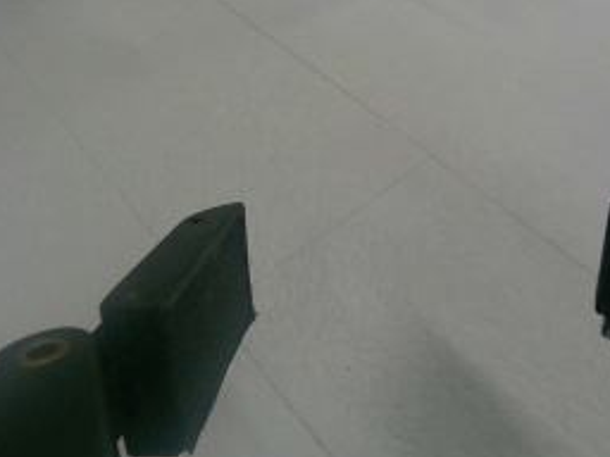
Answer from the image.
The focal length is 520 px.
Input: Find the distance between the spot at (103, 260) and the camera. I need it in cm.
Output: 17.2 cm, roughly.
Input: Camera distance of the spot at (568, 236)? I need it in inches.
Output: It's 6.4 in away.
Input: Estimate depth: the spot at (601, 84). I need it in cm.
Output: Somewhere near 20.3 cm.
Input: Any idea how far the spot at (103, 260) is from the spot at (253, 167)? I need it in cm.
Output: I'd say 5.7 cm.
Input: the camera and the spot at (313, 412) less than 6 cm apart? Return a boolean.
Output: false
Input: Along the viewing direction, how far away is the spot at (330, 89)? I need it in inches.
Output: The spot at (330, 89) sits about 8.4 in away.
